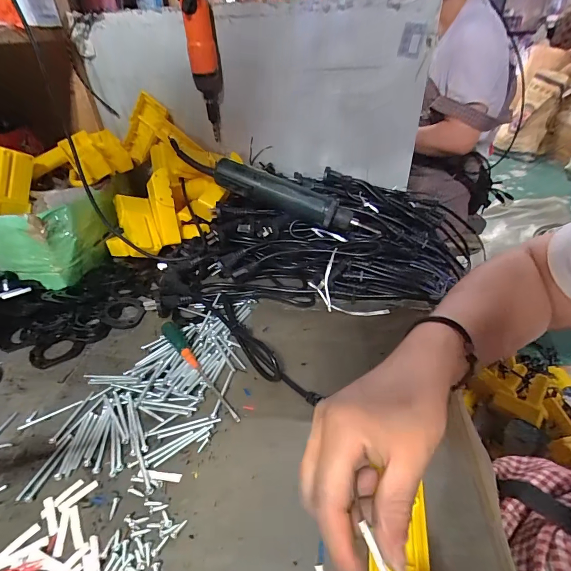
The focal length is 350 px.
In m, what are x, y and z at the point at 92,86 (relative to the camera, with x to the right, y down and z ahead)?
(-0.335, -0.344, 0.604)

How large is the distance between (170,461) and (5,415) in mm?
191

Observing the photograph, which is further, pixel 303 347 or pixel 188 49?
pixel 188 49

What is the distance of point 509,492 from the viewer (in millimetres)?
325

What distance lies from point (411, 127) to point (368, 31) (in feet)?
0.53

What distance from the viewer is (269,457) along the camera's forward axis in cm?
29.1

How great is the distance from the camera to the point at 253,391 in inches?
13.56

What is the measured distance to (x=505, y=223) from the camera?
1.60 metres

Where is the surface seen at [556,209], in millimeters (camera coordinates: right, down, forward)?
(1144, -321, 1506)

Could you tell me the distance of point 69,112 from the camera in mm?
614

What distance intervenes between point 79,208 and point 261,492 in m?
0.45

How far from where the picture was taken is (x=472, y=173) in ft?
3.33

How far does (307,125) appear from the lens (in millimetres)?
571

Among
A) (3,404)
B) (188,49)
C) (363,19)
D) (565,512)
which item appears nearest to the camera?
(565,512)

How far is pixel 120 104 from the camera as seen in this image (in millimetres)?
620

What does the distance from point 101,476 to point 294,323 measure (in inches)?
9.59

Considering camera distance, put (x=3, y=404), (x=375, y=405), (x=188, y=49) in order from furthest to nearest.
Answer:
1. (x=188, y=49)
2. (x=3, y=404)
3. (x=375, y=405)

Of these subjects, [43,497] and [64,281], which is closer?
[43,497]

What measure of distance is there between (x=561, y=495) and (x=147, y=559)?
1.248ft

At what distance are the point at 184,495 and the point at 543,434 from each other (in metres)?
0.98

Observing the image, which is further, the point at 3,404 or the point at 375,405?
the point at 3,404

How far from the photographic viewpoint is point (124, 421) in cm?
32.0

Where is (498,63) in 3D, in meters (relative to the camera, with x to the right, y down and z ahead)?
(0.520, -0.541, 0.876)
